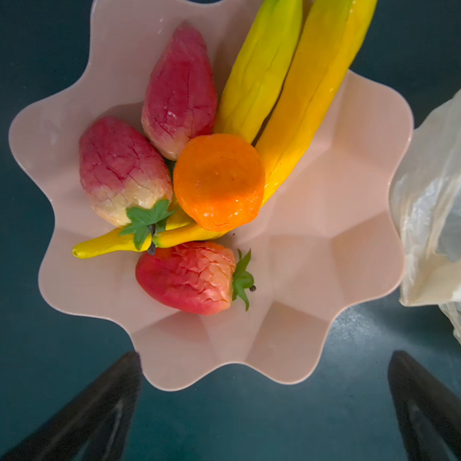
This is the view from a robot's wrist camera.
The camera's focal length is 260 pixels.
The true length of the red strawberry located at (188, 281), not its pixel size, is 3.4 inches.
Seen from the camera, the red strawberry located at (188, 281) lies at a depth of 7.1 inches.
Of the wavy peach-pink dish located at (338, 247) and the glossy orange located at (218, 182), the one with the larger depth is the wavy peach-pink dish.
